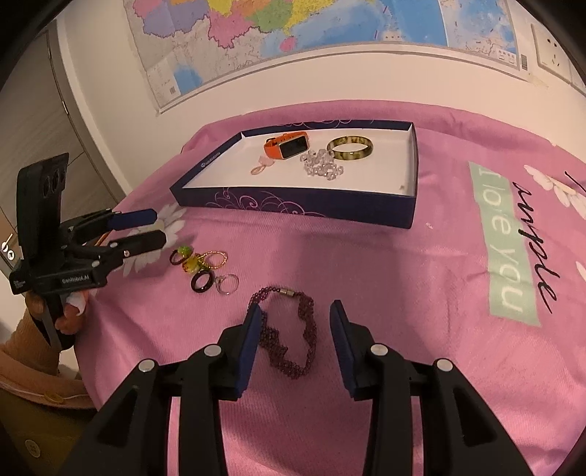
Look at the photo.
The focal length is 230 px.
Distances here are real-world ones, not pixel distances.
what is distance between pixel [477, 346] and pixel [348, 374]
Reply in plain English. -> The vector from pixel [477, 346] to pixel [348, 374] has a length of 9.3 centimeters.
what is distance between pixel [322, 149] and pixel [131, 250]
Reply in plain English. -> The vector from pixel [322, 149] to pixel [131, 250] has a length of 26.3 centimeters.
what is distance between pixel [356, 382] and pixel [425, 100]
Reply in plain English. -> The vector from pixel [356, 382] to pixel [425, 100] has a length of 41.1 centimeters.
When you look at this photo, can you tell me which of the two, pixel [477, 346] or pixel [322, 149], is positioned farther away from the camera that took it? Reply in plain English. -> Of pixel [477, 346] and pixel [322, 149], the one farther from the camera is pixel [322, 149].
